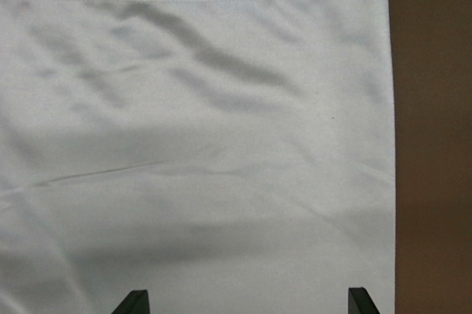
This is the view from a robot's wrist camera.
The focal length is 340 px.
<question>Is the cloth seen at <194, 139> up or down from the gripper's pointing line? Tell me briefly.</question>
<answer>It's up in the gripper's frame.</answer>
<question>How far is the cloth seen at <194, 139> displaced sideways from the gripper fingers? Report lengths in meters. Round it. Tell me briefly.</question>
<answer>It's 0.05 m to the left.</answer>
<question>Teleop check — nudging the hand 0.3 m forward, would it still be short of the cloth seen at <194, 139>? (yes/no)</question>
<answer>no</answer>
